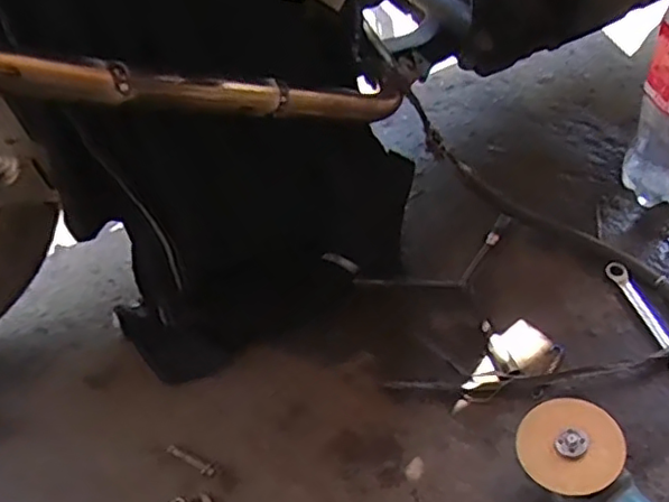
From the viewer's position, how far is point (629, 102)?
36.81 inches

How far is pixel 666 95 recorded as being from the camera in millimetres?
721

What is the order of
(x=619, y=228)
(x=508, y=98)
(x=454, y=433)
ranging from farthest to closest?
(x=508, y=98)
(x=619, y=228)
(x=454, y=433)

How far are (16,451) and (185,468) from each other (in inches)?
7.09

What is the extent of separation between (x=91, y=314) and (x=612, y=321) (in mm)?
596

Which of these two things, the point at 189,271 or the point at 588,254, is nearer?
the point at 189,271

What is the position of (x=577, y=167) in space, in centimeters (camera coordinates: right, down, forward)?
(32.8, -11.3, 90.4)

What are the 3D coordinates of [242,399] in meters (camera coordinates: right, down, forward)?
(-0.093, 0.156, 0.726)

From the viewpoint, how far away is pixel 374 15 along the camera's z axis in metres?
1.13

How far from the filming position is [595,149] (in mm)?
919

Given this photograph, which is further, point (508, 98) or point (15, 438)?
point (508, 98)

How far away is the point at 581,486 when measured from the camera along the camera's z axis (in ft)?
1.80

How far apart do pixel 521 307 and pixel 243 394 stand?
32.4 cm

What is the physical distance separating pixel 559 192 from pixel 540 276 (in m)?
0.13

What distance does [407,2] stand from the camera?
0.83 metres

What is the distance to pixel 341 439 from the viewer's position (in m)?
0.69

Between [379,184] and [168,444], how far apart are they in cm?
34.1

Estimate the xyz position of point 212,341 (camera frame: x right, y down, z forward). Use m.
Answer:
(-0.122, 0.095, 0.731)

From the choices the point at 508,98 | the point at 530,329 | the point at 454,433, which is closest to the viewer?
the point at 454,433

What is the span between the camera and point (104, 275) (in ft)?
2.85

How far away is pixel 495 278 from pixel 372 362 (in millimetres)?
180

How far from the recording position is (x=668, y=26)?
701 mm
